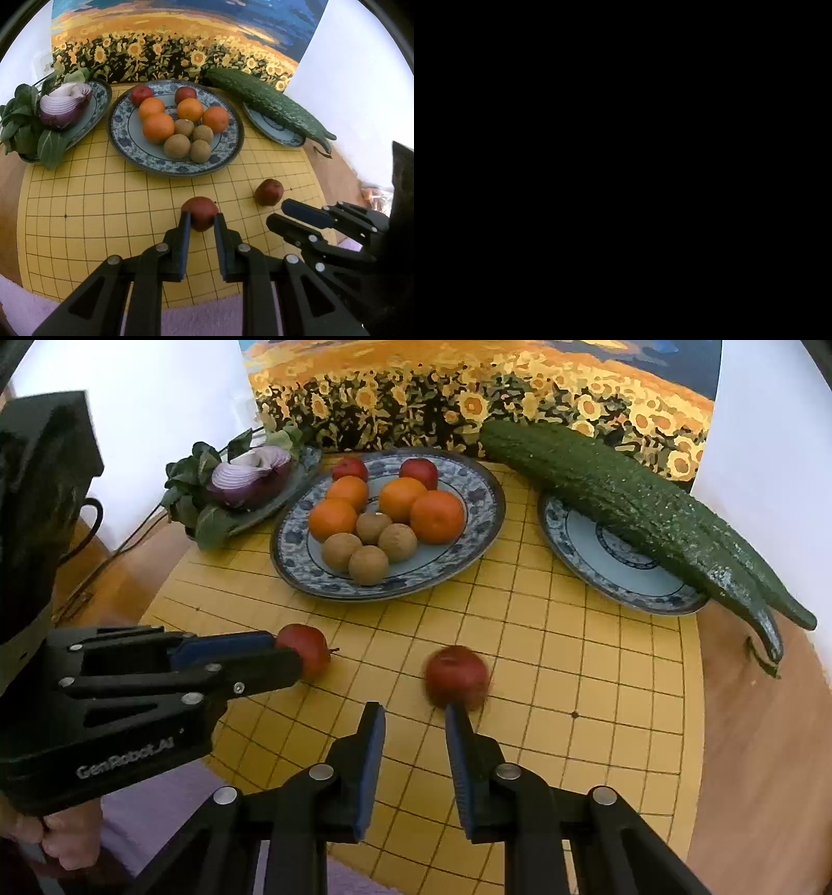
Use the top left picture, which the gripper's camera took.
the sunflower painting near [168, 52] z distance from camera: 200 mm
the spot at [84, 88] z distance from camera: 147 mm
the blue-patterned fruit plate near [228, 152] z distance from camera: 182 mm
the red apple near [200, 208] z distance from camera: 121 mm
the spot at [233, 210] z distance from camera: 166 mm
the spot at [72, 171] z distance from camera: 138 mm
